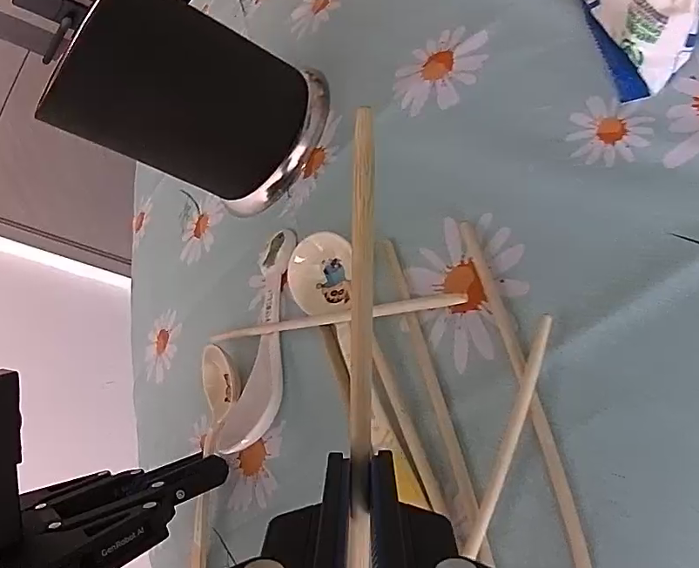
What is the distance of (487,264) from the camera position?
8.58 inches

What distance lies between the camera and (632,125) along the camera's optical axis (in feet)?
0.610

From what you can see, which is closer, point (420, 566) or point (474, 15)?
point (420, 566)

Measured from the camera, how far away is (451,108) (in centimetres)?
26.1

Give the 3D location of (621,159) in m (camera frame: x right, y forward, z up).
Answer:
(0.105, 0.186, 0.051)

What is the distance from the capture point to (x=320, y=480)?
9.73 inches

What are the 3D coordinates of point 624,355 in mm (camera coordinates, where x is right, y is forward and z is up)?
(95, 165, -23)

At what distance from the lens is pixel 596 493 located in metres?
0.156

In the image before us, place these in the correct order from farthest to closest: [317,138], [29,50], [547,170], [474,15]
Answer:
1. [29,50]
2. [317,138]
3. [474,15]
4. [547,170]

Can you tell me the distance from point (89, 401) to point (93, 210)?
60.9cm

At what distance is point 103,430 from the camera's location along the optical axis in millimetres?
1508

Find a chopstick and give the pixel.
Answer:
(360,284)

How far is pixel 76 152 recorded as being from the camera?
1.400 meters

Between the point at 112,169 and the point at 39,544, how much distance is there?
1498 mm

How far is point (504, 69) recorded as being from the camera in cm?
24.3

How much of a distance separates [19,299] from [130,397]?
0.502 metres

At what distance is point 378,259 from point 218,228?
17.7 centimetres

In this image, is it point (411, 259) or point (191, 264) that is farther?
point (191, 264)
